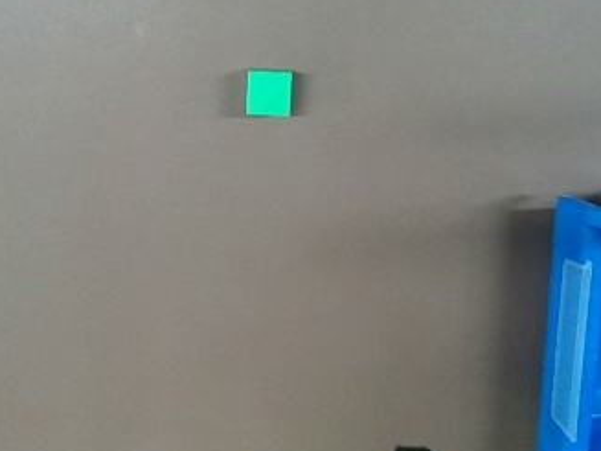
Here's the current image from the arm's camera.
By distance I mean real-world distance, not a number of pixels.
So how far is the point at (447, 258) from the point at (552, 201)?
approx. 4.0 in
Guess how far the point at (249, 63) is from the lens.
approx. 23.5 in
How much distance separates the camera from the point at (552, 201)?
approx. 25.1 in
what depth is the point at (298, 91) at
approx. 23.8 in
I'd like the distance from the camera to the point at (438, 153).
approx. 24.5 in
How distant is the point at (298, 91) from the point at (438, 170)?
approx. 5.4 in
